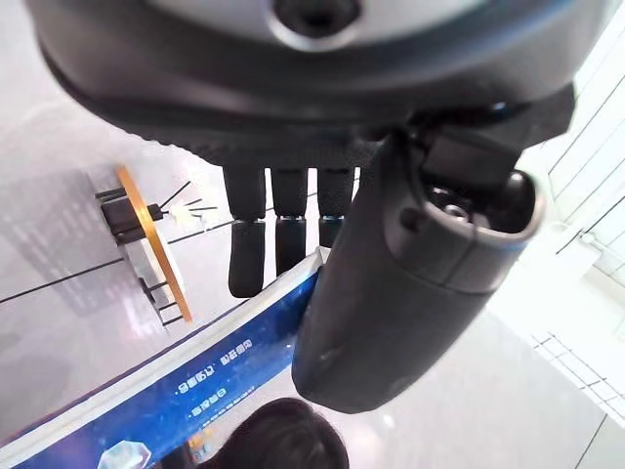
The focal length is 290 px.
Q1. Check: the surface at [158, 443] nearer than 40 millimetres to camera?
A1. No

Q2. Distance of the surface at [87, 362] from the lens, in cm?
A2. About 67.4 centimetres from the camera.

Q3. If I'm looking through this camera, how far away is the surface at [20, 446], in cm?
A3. It's about 8.8 centimetres away.

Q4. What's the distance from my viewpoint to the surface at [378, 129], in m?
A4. Around 0.053 metres.

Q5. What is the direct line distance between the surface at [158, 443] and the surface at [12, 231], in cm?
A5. 47.2 centimetres or so.

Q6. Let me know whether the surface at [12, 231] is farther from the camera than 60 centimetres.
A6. No

